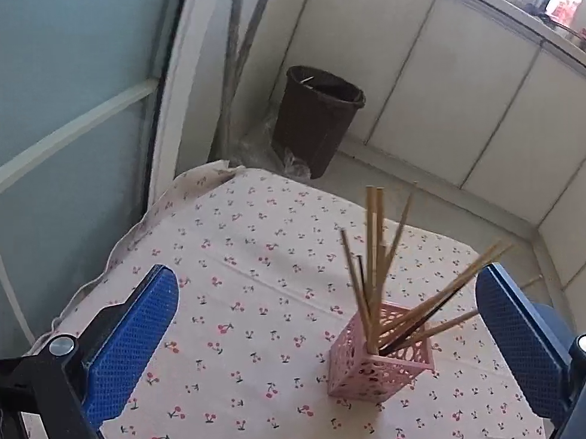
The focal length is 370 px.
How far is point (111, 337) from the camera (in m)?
0.071
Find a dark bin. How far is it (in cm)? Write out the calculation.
Location: (320, 104)
Edge pixels: (281, 101), (342, 137)
Apparent size = √((342 - 281)² + (137 - 101)²) = 71 px
Physical size ≈ 21.5 cm
Depth = focal length · physical size / apparent size = 370 · 21.5 / 71 = 112.0 cm
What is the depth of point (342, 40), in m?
1.216
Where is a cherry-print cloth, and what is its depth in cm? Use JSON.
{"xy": [231, 408], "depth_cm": 29.2}
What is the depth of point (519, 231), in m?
1.387
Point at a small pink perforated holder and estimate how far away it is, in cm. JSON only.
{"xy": [363, 376], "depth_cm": 32.1}
